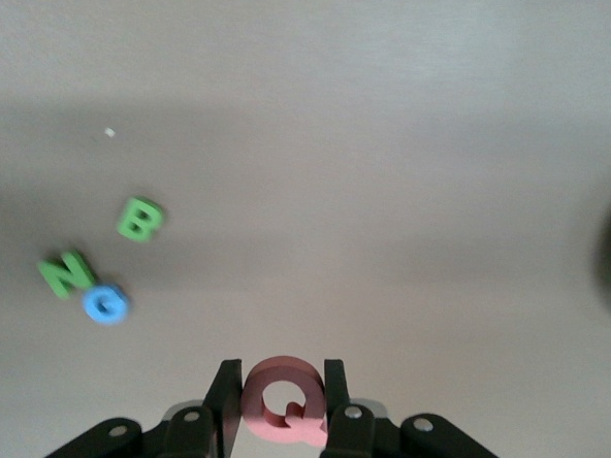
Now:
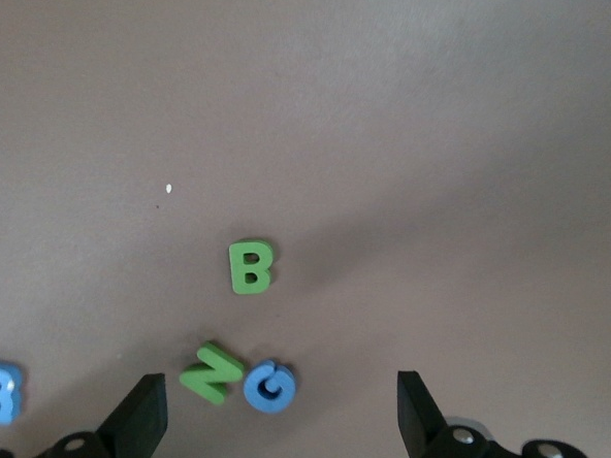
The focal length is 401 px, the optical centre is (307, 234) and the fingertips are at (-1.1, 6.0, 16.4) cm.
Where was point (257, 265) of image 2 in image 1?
[143, 222]
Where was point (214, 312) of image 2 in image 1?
[93, 233]
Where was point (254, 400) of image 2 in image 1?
[88, 307]
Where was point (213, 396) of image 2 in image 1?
[58, 289]
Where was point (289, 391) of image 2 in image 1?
[118, 315]
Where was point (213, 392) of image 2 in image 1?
[59, 286]
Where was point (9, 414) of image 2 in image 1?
out of view
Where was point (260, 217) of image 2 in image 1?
[166, 191]
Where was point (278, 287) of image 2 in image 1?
[151, 243]
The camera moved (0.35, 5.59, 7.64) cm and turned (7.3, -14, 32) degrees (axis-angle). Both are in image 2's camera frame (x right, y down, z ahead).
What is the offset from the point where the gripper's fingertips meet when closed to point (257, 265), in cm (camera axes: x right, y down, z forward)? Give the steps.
Match in image 1: (143, 222)
Lens distortion: small
With the camera's turn undone = (143, 222) rotated by (-7.3, 14, -32) degrees = (274, 329)
Shift in y = 329 − 265 = 64 px
Pixels from centre = 329 − 234 = 95 px
Depth = (focal length × move down − pixels from centre × move ahead) / shift = (401 × 5.59 − 95 × 7.64) / 64 = (2241.59 − 725.8) / 64 = 1515.79 / 64 = 23.7 cm
Right of the camera = (x − centre x) × depth / focal length = (257 − 307) × 23.7 / 401 = -3.0 cm
Down from the camera = (y − centre y) × depth / focal length = (265 − 234) × 23.7 / 401 = 1.8 cm
Offset = (right, down, depth) − fingertips = (-3.0, 1.8, 23.7) − (-1.1, 6.0, 16.4) = (-1.9, -4.2, 7.3) cm
Between the fingers? no
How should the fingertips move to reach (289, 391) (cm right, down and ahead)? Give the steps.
Match in image 1: (118, 315)
Lens distortion: small
With the camera's turn undone = (118, 315) rotated by (-7.3, 14, -32) degrees = (299, 422)
Shift in y = 422 − 391 = 31 px
Pixels from centre = 422 − 234 = 188 px
Depth = (focal length × move down − pixels from centre × move ahead) / shift = (401 × 5.59 − 188 × 7.64) / 31 = (2241.59 − 1436.32) / 31 = 805.27 / 31 = 26.0 cm
Right of the camera = (x − centre x) × depth / focal length = (289 − 307) × 26.0 / 401 = -1.2 cm
Down from the camera = (y − centre y) × depth / focal length = (391 − 234) × 26.0 / 401 = 10.2 cm
Offset = (right, down, depth) − fingertips = (-1.2, 10.2, 26.0) − (-1.1, 6.0, 16.4) = (-0.1, 4.2, 9.6) cm
Between the fingers? no
